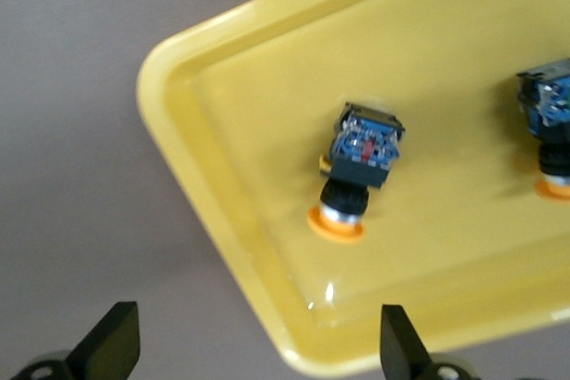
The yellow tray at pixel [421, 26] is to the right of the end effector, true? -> yes
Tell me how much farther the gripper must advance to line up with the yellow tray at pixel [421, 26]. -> approximately 8.7cm
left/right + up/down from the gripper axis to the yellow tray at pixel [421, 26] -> right: 8.4cm, up: 12.8cm
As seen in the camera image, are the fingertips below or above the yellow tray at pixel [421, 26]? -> below
